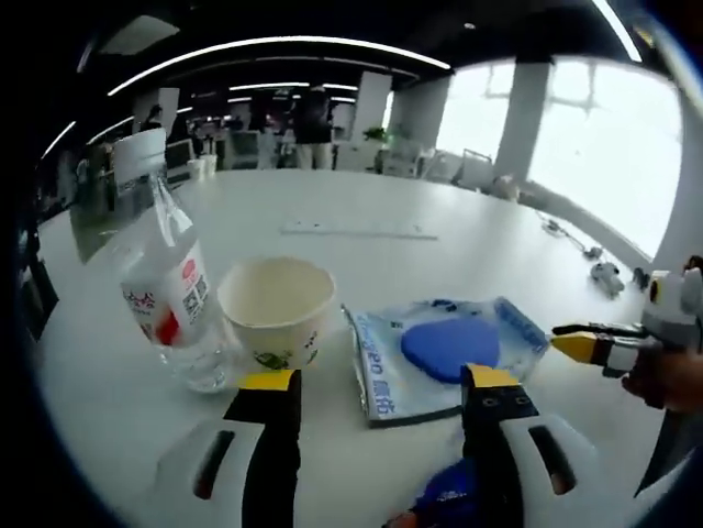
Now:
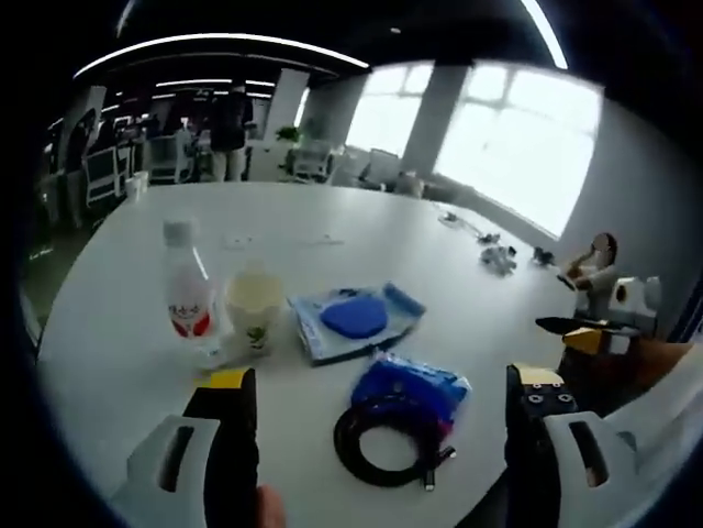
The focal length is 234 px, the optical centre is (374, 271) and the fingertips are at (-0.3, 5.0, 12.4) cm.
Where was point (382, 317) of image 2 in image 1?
[493, 349]
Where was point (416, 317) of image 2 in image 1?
[538, 353]
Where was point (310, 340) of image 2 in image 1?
[371, 382]
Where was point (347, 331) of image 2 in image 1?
[437, 370]
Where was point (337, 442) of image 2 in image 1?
out of view
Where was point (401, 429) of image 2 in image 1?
out of view
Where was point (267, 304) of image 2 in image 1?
[303, 315]
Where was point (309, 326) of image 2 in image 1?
[375, 356]
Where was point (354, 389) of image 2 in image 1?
[430, 481]
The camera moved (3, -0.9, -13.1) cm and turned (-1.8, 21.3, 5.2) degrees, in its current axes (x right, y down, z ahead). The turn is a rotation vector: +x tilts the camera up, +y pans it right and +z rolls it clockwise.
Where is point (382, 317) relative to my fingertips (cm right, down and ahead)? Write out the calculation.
Match in image 1: (493, 349)
Lens distortion: too large to triangulate
Depth by eye ≈ 37.0 cm
Right of the camera ≈ 1.4 cm
Down from the camera ≈ 7.4 cm
Offset = (right, down, depth) - fingertips = (1.4, 7.4, 37.0) - (-0.3, 5.0, 12.4) = (1.7, 2.4, 24.6) cm
Between the fingers? no
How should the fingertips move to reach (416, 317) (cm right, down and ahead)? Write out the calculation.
Match in image 1: (538, 353)
Lens distortion: too large to triangulate
Depth by eye ≈ 38.1 cm
Right of the camera ≈ 7.1 cm
Down from the camera ≈ 7.7 cm
Offset = (right, down, depth) - fingertips = (7.1, 7.7, 38.1) - (-0.3, 5.0, 12.4) = (7.4, 2.7, 25.7) cm
Between the fingers? no
